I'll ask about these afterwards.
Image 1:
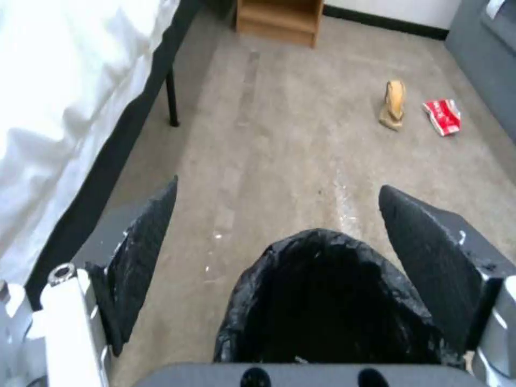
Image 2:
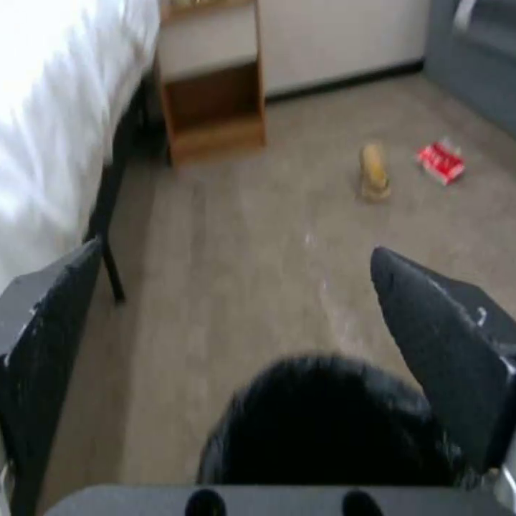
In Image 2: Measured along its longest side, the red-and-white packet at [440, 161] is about 14.7cm.
